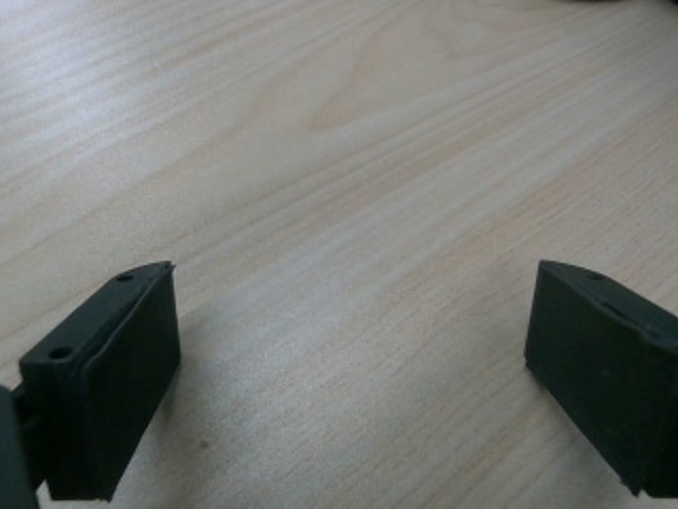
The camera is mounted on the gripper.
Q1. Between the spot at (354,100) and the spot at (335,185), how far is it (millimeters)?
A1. Approximately 35 mm.

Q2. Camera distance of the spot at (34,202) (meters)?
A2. Approximately 0.124 m.

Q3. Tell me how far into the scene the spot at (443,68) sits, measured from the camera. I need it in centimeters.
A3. Approximately 15.8 cm.

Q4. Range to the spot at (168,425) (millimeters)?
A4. Approximately 99 mm.

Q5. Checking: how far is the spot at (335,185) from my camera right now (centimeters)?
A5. Approximately 13.2 cm.

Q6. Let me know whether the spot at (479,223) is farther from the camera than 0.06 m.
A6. Yes.

